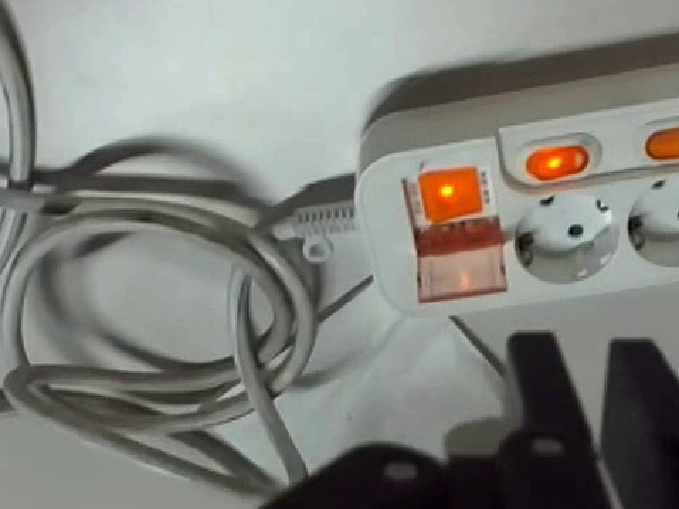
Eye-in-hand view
So how far away from us is the larger square switch at 451,193 in this picture? Tell me briefly.
I'd say 381 mm.
So how far away from us is the spot at pixel 330,180 in this picture? Tell me briefly.
I'd say 420 mm.
So how far away from us is the spot at pixel 148,291 in this picture? Tell me briefly.
I'd say 455 mm.
So how far away from us is the spot at pixel 126,470 in this picture? Tell me briefly.
I'd say 515 mm.
So how far away from us is the spot at pixel 203,104 in this picture? Tell me briefly.
I'd say 406 mm.
So how far away from us is the spot at pixel 149,397 in this picture? Tell me briefly.
I'd say 488 mm.
Between the larger square switch at 451,193 and the spot at pixel 203,104, how far is it? Tell me briefly.
The distance is about 103 mm.
